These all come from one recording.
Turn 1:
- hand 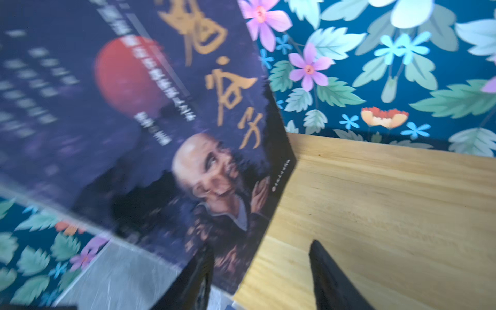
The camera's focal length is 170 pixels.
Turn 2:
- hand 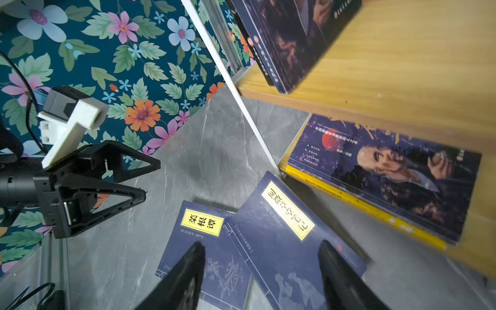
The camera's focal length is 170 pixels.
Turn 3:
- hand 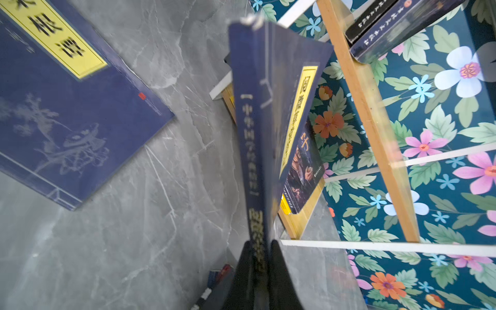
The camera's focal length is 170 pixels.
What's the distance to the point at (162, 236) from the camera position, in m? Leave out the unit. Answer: 0.197
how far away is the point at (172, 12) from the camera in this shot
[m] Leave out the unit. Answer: 0.284
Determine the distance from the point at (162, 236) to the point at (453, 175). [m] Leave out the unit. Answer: 0.566
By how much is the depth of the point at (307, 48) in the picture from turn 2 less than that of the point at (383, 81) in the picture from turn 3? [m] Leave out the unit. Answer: 0.239
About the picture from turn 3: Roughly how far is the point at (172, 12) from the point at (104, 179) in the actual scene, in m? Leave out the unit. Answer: 0.263
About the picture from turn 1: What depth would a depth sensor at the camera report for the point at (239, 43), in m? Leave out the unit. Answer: 0.130
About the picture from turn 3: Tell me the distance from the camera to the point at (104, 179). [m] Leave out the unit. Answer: 0.167
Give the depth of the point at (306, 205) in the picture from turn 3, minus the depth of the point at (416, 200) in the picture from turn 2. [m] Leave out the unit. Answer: 0.163
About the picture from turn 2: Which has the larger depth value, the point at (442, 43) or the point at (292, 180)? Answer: point at (292, 180)
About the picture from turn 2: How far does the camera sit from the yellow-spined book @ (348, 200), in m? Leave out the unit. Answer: 0.246
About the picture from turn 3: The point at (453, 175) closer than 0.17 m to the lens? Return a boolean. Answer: False
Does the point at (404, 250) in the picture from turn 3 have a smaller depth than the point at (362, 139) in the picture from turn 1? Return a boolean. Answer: True
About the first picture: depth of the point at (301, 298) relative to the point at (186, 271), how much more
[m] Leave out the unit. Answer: 0.071
